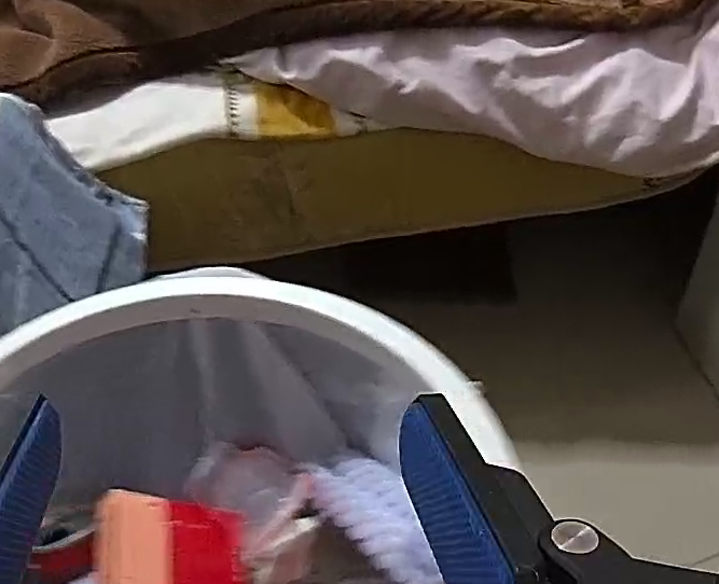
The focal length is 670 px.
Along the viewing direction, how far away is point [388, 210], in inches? 28.3 in
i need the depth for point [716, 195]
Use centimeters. 77.7 cm
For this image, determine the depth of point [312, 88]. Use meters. 0.647 m
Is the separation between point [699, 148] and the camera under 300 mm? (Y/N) N
